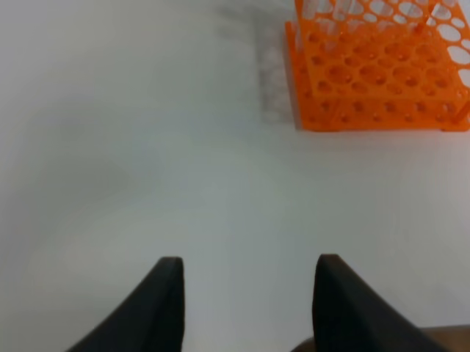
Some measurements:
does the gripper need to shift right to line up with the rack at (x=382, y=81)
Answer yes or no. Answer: Yes
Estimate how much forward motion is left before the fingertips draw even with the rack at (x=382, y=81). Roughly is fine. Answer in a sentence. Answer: Counting only the direction the gripper points, the rack at (x=382, y=81) is ahead of the jaw tips by 15 in.
